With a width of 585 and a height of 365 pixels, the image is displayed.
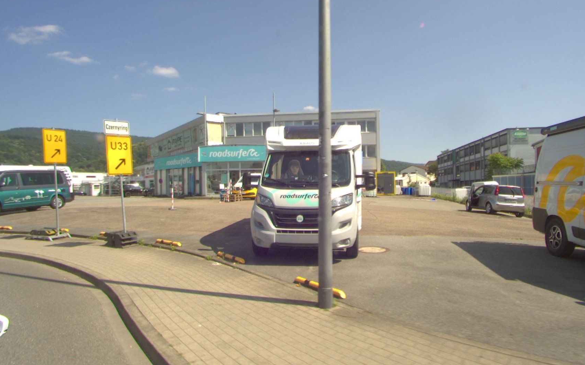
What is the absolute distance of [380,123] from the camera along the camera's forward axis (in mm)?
45379

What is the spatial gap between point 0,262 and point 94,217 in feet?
20.1

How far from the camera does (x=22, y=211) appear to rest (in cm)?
1701

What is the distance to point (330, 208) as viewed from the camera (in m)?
3.84

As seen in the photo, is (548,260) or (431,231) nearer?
(548,260)

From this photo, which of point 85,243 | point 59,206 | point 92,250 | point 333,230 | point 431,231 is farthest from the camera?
point 59,206

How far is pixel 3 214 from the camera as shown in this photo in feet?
50.2

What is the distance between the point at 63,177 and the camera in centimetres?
1841

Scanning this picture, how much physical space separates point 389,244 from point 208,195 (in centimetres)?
2534

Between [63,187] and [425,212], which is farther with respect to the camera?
[63,187]

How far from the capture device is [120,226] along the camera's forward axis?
1134cm

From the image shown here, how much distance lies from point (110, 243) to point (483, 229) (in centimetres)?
1089

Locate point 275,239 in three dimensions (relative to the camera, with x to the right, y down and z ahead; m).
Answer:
(-0.29, 0.94, 5.83)

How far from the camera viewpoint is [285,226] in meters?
5.89

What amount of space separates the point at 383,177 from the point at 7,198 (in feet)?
125

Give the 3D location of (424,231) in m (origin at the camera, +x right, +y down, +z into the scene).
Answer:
(3.89, 1.39, 9.81)

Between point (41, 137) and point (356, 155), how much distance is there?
8.50 meters

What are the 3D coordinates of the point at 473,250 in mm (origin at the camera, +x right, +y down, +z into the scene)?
(3798, 1370, 6922)

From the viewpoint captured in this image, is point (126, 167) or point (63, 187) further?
point (63, 187)

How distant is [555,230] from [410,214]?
8.87m

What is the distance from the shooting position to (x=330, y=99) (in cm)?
386

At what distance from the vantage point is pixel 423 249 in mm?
6967

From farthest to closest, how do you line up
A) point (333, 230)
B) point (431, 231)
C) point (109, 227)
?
1. point (109, 227)
2. point (431, 231)
3. point (333, 230)
